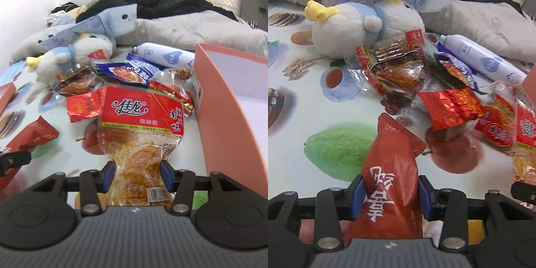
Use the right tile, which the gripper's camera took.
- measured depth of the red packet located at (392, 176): 0.14 m.
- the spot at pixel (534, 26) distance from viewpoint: 0.77 m.
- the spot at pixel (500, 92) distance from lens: 0.34 m.
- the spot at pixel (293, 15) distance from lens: 0.43 m.
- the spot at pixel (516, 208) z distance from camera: 0.08 m.
